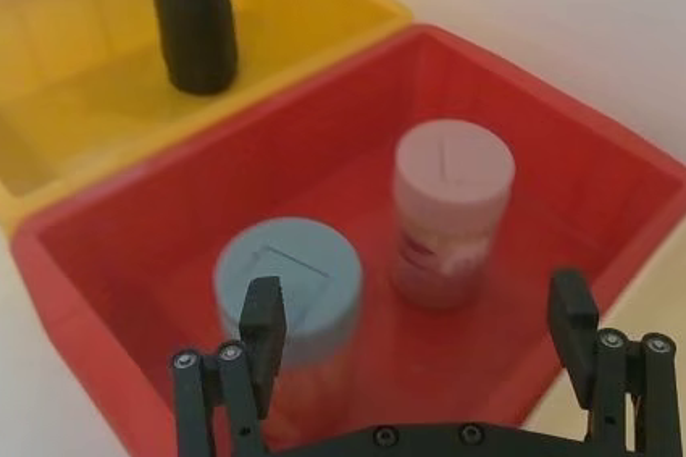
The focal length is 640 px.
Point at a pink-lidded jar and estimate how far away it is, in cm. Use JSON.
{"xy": [455, 168], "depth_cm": 26.6}
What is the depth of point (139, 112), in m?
0.40
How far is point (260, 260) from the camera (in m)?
0.22
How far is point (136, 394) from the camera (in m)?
0.20
